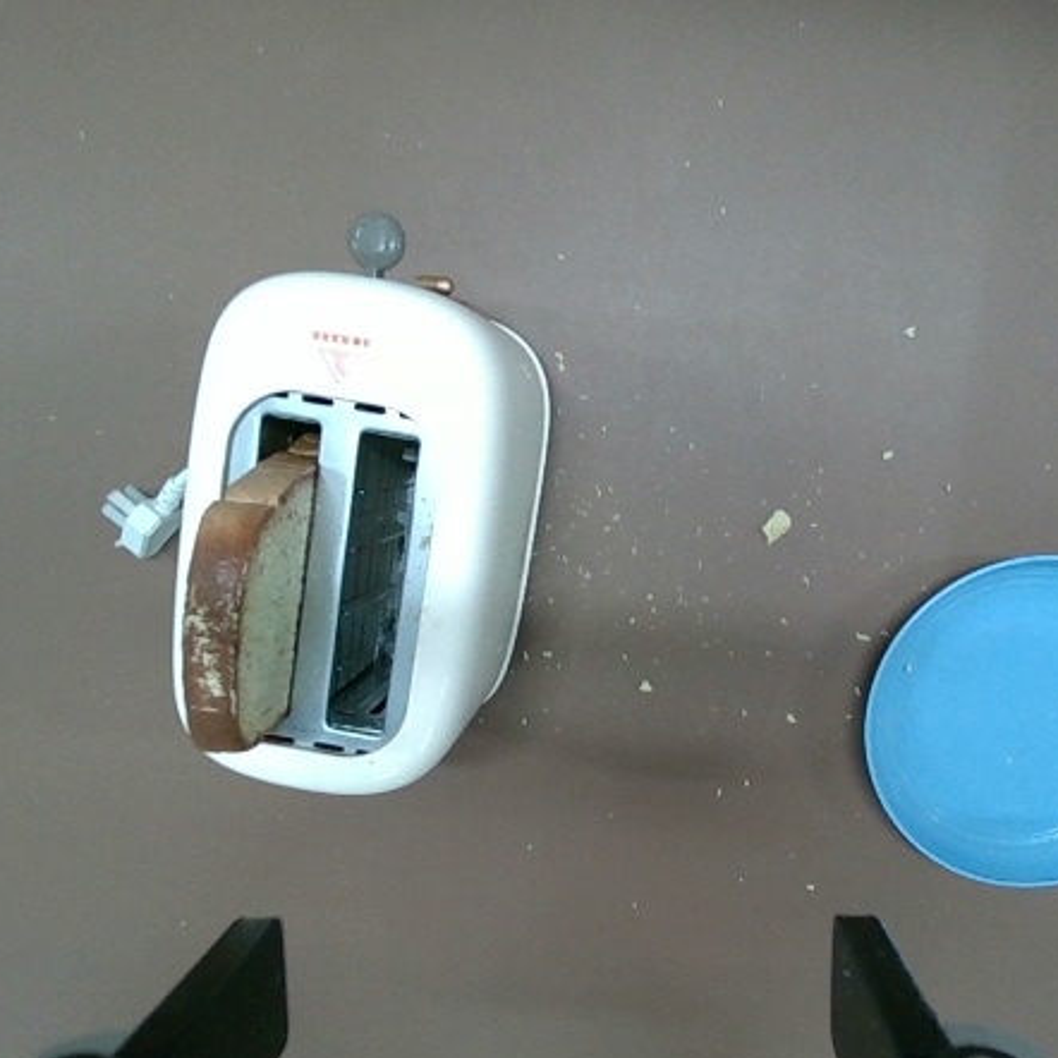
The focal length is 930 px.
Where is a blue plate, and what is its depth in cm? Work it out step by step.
Location: (1040, 712)
Edge pixels: (1037, 556), (1037, 884)
Apparent size = 884 - 556 = 328 px
Actual size ~ 19.7 cm
Depth = focal length * actual size / apparent size = 930 * 19.7 / 328 = 55.9 cm
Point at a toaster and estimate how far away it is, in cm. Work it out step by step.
Location: (412, 400)
Edge pixels: (319, 791), (399, 227)
Apparent size = sqrt((399 - 319)**2 + (791 - 227)**2) = 570 px
Actual size ~ 23.9 cm
Depth = focal length * actual size / apparent size = 930 * 23.9 / 570 = 39.0 cm
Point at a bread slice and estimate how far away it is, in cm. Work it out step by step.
Location: (254, 532)
Edge pixels: (224, 750), (261, 463)
Apparent size = sqrt((261 - 224)**2 + (750 - 463)**2) = 289 px
Actual size ~ 10.9 cm
Depth = focal length * actual size / apparent size = 930 * 10.9 / 289 = 35.1 cm
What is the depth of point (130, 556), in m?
0.55
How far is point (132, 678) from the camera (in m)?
0.56
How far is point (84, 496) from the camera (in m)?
0.54
